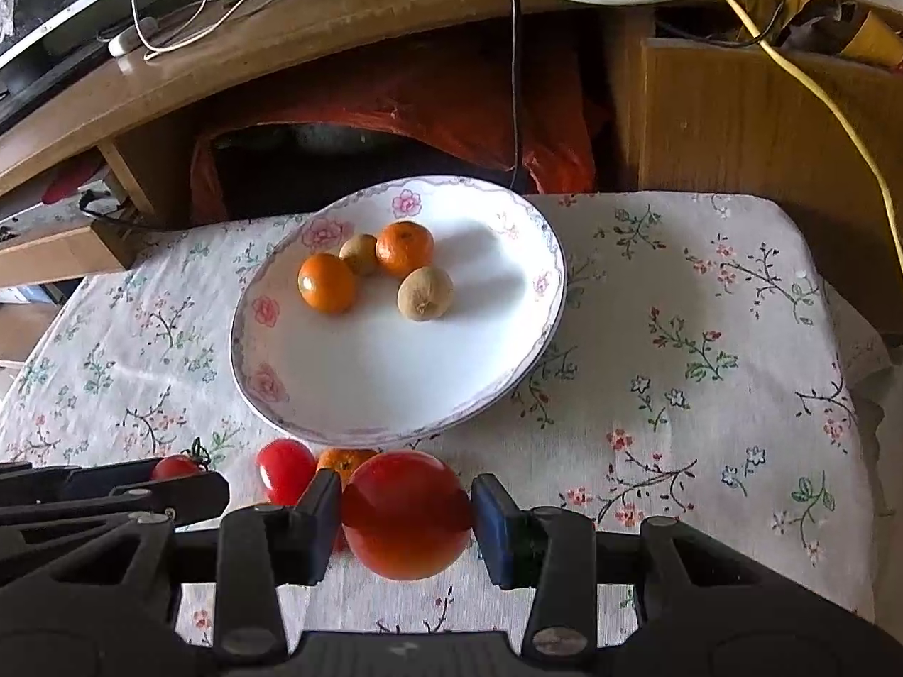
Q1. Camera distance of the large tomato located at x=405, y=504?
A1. Estimated at 5.2 inches.

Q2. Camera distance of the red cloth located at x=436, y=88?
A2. Estimated at 15.0 inches.

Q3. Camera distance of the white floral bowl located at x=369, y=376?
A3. Estimated at 11.0 inches.

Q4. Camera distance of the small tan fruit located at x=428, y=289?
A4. Estimated at 10.7 inches.

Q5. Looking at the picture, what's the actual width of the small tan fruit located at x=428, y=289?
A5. About 1.2 inches.

